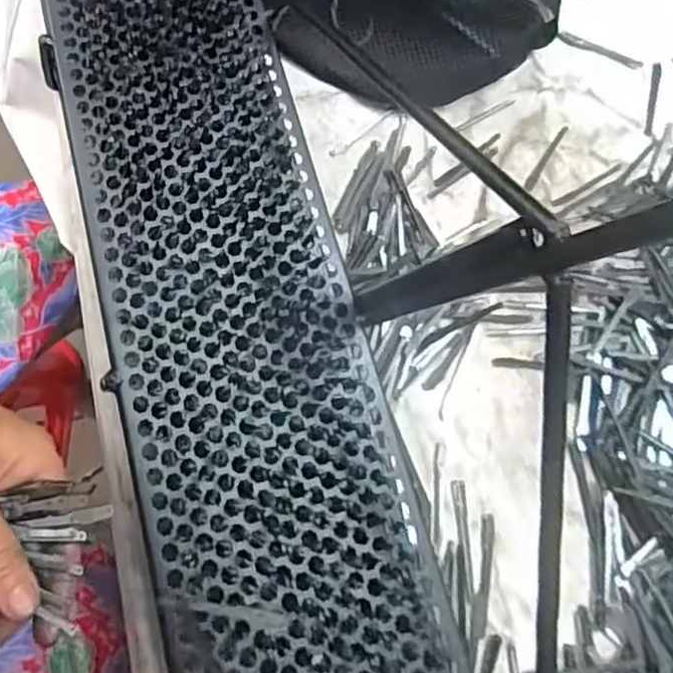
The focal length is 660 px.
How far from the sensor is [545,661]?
347 mm

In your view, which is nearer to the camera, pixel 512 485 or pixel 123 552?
pixel 123 552

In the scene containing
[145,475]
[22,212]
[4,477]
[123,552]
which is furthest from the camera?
[22,212]

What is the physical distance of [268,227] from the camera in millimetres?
382

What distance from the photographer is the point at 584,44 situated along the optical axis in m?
0.559

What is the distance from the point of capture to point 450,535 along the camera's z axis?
47.2 cm

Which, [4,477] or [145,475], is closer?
[4,477]

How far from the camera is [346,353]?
0.390 metres

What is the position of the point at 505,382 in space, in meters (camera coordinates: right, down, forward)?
(0.102, 0.021, 0.499)

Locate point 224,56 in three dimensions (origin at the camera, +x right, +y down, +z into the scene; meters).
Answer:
(-0.069, -0.176, 0.384)

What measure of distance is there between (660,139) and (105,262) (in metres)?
0.449

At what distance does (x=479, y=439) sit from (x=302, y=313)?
162 millimetres

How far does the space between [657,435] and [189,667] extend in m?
0.337

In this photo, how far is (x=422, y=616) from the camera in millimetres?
386

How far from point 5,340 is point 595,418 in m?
0.410

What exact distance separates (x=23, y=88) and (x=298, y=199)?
25.4cm

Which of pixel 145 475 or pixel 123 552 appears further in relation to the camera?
pixel 123 552

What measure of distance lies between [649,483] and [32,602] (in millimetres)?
386

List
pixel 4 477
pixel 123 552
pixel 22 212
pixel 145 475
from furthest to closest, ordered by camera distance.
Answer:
1. pixel 22 212
2. pixel 123 552
3. pixel 145 475
4. pixel 4 477

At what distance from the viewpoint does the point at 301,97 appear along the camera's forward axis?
47.3 cm

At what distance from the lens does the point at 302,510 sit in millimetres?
371

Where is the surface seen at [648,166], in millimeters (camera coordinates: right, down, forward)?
(230, -140, 564)

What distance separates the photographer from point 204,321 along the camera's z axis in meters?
0.366
